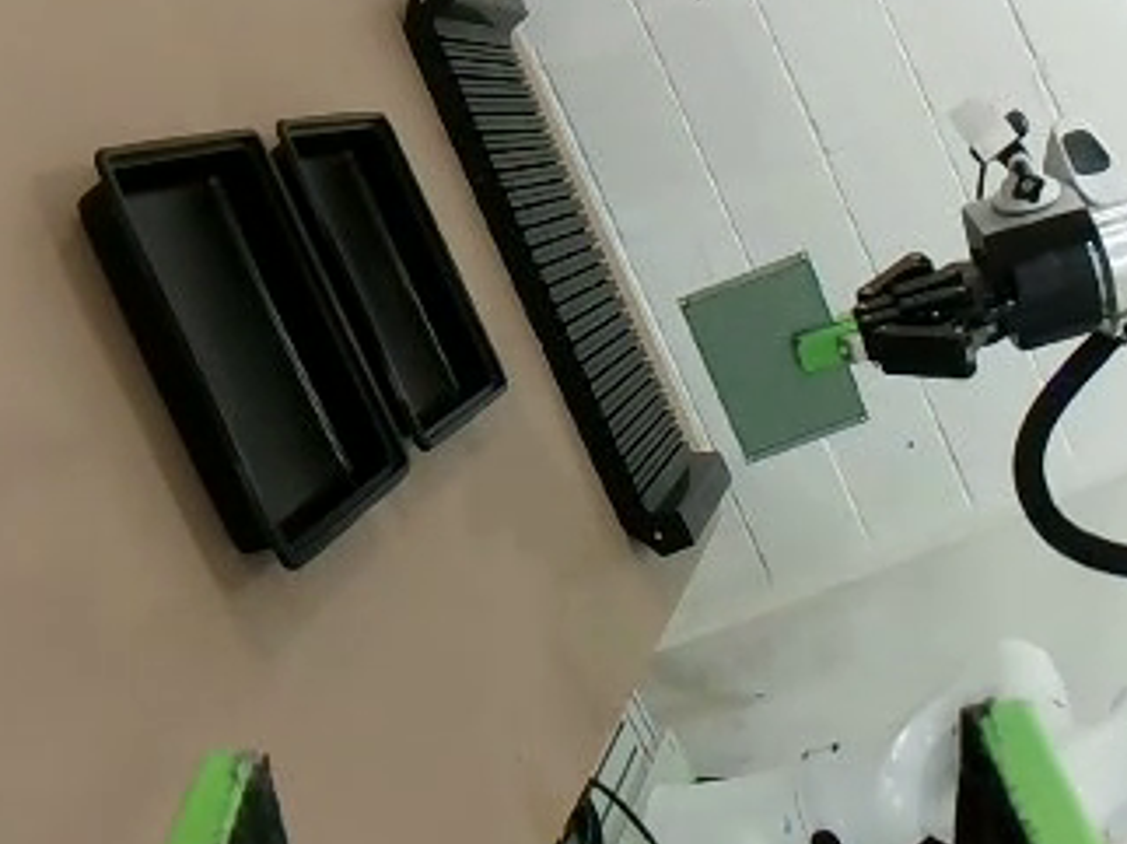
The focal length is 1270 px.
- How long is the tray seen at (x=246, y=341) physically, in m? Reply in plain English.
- I'd put the tray seen at (x=246, y=341) at 0.188 m.
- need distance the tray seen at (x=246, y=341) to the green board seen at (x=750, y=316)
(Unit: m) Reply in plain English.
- Just about 0.285 m.
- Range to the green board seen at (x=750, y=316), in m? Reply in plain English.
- It's roughly 0.717 m from the lens.
